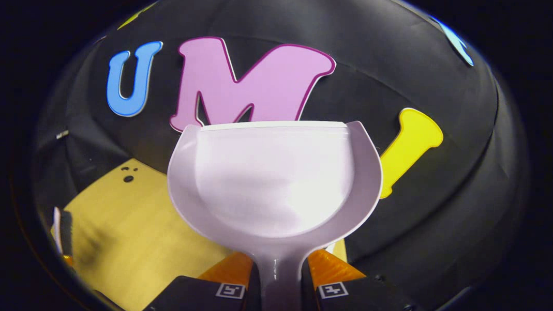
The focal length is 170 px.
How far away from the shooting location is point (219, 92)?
0.27 meters

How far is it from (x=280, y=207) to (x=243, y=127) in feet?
0.34

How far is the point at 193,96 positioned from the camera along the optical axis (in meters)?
0.27

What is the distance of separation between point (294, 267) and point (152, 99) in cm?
44.0

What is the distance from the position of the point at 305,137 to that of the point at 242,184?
0.08 m

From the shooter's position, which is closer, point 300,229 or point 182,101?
point 300,229

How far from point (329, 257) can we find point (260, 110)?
0.26 metres

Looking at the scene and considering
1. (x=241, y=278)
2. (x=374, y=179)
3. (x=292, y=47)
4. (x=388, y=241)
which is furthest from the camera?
(x=388, y=241)

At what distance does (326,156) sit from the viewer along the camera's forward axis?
0.16 meters

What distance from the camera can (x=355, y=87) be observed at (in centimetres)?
23.1

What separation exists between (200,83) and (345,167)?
0.29 metres

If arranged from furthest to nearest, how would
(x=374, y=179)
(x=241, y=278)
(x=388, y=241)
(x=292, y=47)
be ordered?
(x=388, y=241) > (x=292, y=47) > (x=374, y=179) > (x=241, y=278)

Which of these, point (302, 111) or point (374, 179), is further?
point (302, 111)

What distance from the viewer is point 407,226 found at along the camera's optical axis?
33.5 centimetres

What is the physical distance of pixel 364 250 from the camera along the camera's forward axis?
0.43 m

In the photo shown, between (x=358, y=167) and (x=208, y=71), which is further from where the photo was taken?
(x=208, y=71)

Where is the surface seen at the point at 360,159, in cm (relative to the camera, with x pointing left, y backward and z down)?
(-8.7, -15.5, 0.4)

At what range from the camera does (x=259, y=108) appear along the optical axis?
27.5cm

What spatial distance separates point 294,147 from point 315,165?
0.03 m

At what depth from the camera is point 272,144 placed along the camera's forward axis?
0.17m

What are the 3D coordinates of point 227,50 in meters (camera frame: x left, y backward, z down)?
(0.084, -0.220, -0.207)

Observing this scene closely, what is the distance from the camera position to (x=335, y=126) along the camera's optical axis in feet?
0.57

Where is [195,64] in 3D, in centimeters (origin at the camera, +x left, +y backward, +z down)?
(15.0, -23.7, -19.8)
